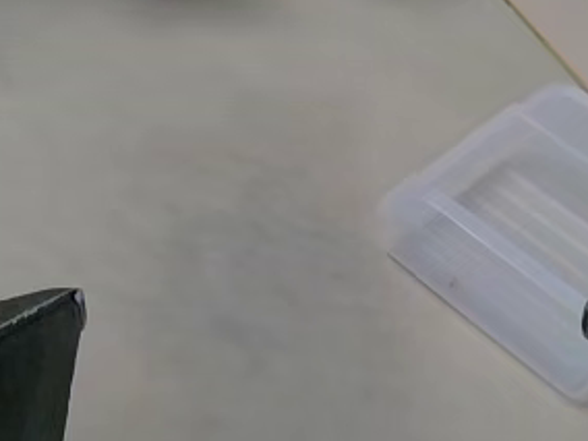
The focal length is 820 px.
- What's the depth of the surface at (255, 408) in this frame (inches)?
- Roughly 10in.
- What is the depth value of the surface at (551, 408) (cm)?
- Roughly 28cm.
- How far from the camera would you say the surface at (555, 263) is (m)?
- Roughly 0.33m.
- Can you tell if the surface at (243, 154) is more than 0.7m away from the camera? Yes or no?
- No.
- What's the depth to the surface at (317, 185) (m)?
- Roughly 0.33m.
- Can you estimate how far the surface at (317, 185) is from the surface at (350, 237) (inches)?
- Roughly 1in.
